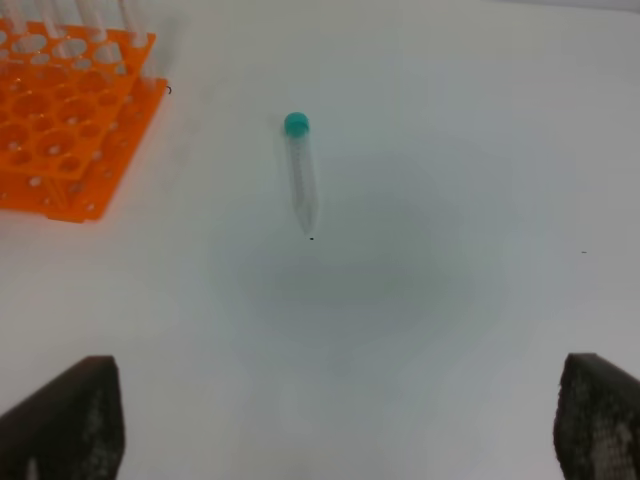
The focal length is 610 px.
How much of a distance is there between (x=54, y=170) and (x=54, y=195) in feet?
0.079

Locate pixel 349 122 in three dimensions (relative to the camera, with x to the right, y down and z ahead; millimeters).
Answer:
(24, -104, 537)

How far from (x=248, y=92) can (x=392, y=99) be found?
0.132m

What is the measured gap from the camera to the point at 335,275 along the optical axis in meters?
0.437

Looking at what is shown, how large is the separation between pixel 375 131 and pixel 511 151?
0.379 feet

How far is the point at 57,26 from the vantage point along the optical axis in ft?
1.736

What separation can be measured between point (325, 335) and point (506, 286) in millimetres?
134

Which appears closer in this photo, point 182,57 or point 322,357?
point 322,357

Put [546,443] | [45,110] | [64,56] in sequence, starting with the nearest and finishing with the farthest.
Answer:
[546,443] < [45,110] < [64,56]

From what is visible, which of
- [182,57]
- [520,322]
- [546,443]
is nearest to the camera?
[546,443]

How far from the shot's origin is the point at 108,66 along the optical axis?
0.502 m

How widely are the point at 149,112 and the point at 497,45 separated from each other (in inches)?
13.44

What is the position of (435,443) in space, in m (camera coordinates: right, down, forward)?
(0.067, 0.120, 0.363)

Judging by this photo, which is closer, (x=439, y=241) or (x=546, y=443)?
(x=546, y=443)

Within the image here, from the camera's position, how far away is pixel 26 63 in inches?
19.98

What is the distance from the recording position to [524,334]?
409 mm

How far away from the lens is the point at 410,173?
1.639ft

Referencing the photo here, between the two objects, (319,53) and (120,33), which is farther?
(319,53)

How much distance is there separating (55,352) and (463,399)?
0.262 m

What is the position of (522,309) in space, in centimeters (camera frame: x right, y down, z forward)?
(13.7, 4.7, 42.1)

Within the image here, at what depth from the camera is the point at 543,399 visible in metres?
0.381

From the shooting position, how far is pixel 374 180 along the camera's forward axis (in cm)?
49.5

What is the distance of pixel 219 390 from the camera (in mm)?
382
